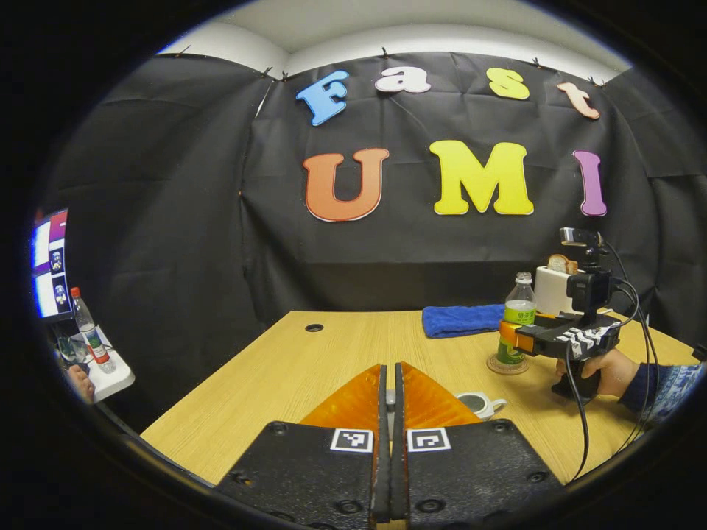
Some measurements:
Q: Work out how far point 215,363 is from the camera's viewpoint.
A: I'd estimate 66.7 cm.
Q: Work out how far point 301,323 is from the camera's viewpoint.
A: I'd estimate 67.4 cm.
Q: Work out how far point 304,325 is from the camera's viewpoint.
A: I'd estimate 65.4 cm.
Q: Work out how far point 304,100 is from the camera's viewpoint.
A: I'd estimate 79.0 cm.
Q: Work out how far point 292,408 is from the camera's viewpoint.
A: I'd estimate 29.3 cm.
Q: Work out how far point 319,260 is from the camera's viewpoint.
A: I'd estimate 77.8 cm.
